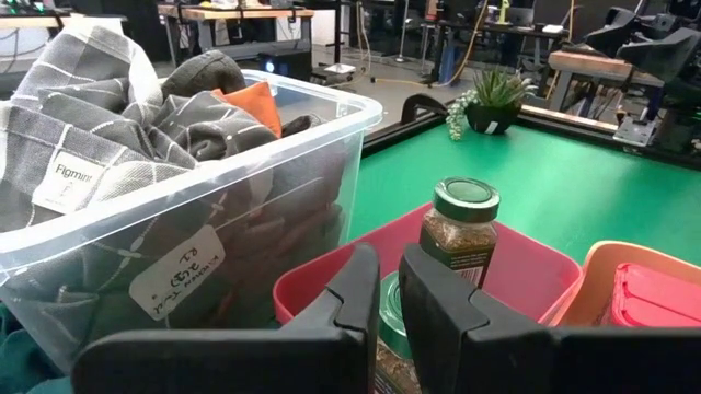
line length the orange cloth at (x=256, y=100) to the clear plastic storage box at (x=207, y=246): 0.13 m.
